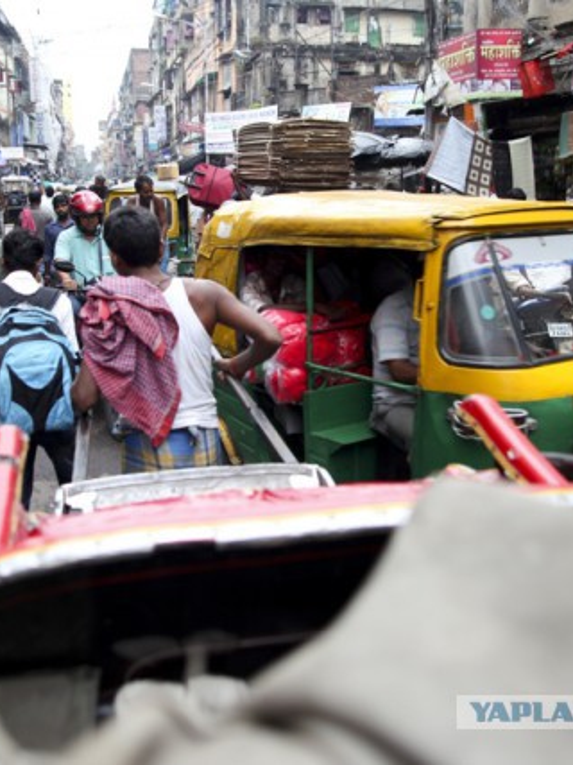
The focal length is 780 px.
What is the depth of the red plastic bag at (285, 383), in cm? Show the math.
Endpoints: (264, 383), (307, 383)
Physical size ≈ 25.9 cm
Size in the image = 307 - 264 = 43 px
Distance from the camera = focal length · physical size / size in the image = 780 · 25.9 / 43 = 469.8 cm
